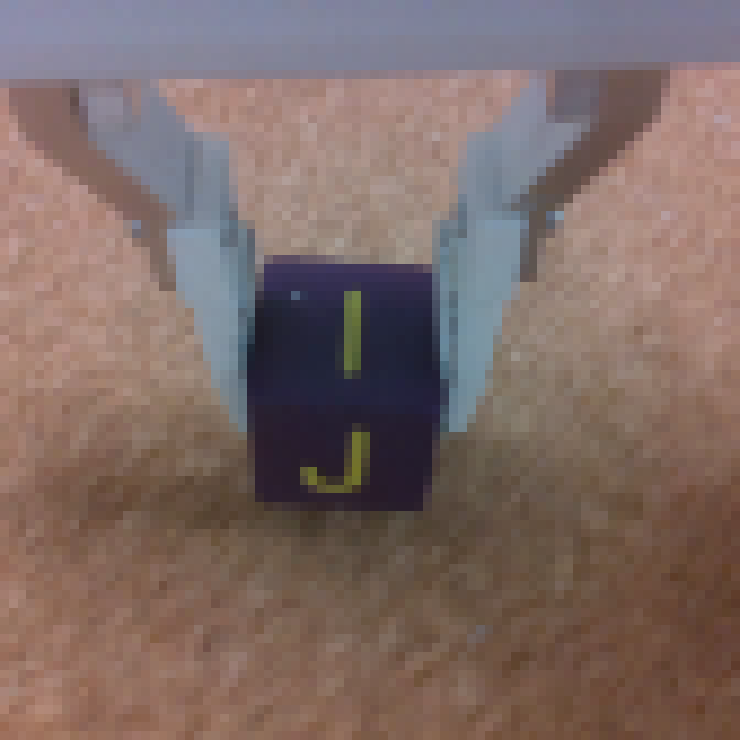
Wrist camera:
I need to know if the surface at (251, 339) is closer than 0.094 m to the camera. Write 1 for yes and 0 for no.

0

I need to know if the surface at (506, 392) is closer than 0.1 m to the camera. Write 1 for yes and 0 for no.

0

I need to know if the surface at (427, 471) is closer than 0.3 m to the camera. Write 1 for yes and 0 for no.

1

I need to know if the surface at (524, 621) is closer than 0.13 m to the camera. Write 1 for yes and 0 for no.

0

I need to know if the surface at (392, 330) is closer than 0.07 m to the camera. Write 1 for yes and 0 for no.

0

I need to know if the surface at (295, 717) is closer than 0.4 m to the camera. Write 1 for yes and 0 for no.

1

